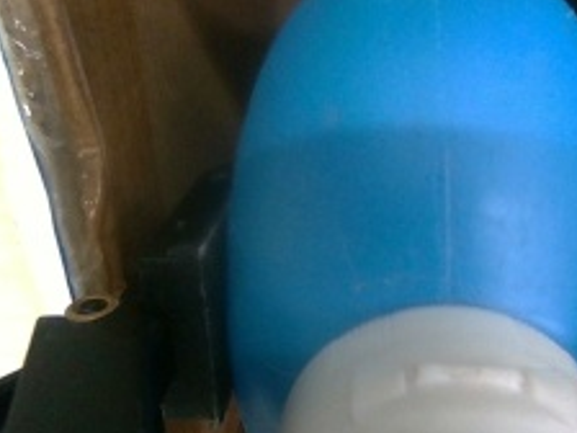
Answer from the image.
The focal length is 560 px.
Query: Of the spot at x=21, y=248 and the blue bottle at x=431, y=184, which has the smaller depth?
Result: The blue bottle at x=431, y=184
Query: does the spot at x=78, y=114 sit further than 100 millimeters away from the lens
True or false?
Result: False
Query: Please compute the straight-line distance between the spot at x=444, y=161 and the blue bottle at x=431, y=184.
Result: 3 millimeters
